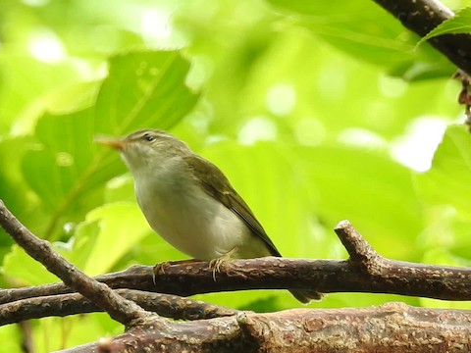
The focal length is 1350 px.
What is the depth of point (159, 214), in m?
0.597
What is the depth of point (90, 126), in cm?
51.8
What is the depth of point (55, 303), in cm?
40.9
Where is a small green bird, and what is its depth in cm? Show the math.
Location: (192, 202)
Edges: (96, 139), (306, 302)
Span in pixels = √((306 − 96)² + (302 − 139)²) = 266 px
Actual span ≈ 12.3 cm
Distance = focal length × actual span / span in pixels = 1350 × 12.3 / 266 = 62.4 cm
